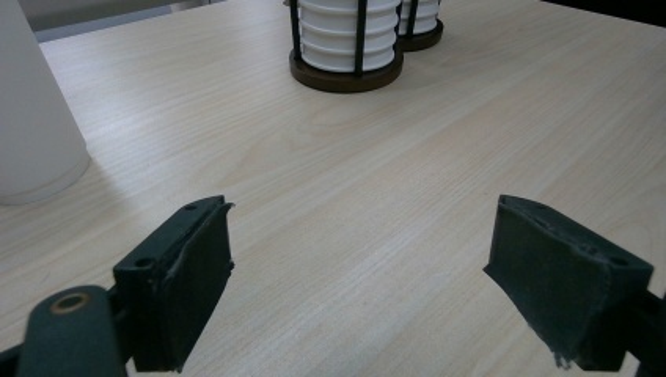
camera to point 596,362 distance pls
Answer in centimetres. Number only.
6.8

Point 77,98 or point 187,336, which one's closer?
point 187,336

i need the depth for point 358,167
Answer in centimetres. Number only.
21.6

